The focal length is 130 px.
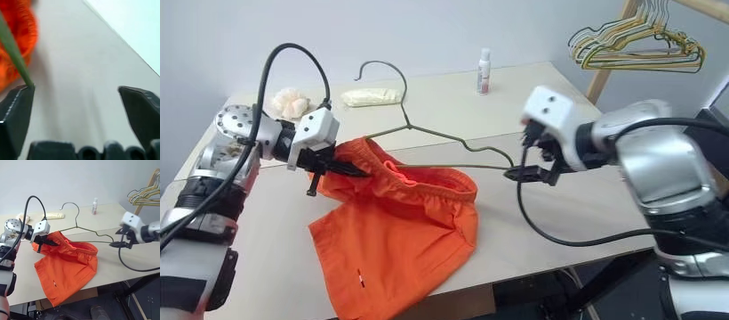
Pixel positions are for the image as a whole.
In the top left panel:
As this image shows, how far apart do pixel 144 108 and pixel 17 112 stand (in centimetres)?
6.6

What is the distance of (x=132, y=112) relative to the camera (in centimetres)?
8.5

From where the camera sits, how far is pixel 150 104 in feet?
0.225

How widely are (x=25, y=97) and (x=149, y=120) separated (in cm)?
6.7

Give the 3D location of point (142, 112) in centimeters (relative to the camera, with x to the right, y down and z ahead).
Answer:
(3.4, 1.8, 7.5)

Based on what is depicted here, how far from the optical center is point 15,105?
2.42 inches

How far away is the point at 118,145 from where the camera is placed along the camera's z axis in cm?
6.3

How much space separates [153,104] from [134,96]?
16 millimetres

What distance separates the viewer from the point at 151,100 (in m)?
0.070

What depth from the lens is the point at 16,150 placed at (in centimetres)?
6.2

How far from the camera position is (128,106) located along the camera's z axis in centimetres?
9.2

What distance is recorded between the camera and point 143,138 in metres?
0.075

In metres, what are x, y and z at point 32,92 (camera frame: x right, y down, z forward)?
(-0.033, 0.009, 0.091)
